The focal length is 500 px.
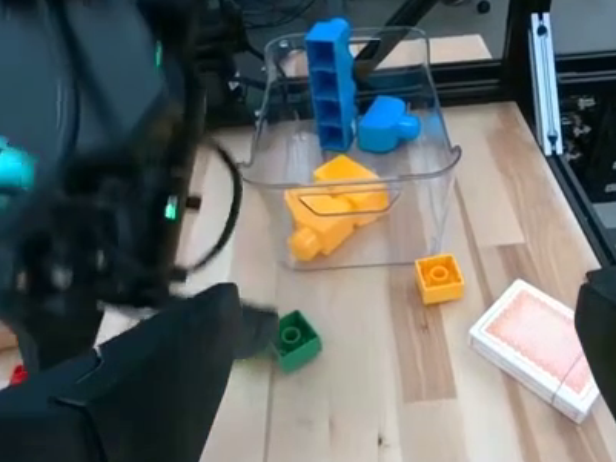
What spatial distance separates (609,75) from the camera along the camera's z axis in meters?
0.56

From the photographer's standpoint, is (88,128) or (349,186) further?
(349,186)

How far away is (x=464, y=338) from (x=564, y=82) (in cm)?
38.7

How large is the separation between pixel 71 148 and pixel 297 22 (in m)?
2.39

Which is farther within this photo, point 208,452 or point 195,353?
point 208,452

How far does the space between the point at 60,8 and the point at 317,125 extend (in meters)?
0.37

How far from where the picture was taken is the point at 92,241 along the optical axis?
0.726ft

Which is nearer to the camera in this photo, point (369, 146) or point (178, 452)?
point (178, 452)

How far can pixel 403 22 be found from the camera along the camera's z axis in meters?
0.53

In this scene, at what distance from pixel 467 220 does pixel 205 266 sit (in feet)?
0.80

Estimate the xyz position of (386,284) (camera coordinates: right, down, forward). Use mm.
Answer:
(67, 45, 418)

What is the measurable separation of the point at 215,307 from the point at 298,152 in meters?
0.48

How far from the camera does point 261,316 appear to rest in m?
0.24

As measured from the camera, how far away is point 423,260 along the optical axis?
400 millimetres

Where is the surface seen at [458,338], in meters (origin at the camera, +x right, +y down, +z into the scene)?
(0.116, 0.082, 0.371)

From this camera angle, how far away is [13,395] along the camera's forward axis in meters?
0.07

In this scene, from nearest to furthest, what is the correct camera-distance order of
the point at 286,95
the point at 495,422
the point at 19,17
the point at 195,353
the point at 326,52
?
1. the point at 195,353
2. the point at 19,17
3. the point at 495,422
4. the point at 326,52
5. the point at 286,95

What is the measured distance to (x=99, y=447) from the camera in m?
0.06

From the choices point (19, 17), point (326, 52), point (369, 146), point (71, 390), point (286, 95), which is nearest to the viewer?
point (71, 390)

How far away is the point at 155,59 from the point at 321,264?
0.920ft

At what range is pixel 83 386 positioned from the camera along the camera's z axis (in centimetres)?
6.7

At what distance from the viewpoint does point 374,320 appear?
395 millimetres

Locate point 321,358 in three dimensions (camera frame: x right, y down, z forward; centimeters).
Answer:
(1.2, 9.6, 37.8)
